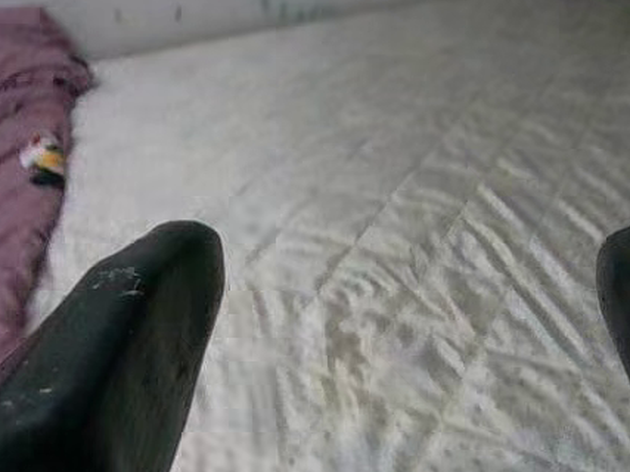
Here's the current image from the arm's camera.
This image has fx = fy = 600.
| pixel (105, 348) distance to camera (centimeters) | 7 |
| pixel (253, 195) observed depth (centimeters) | 80 |
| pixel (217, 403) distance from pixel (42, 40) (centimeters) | 87 |
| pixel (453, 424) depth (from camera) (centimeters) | 50 |
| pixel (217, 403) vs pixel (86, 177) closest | pixel (217, 403) |
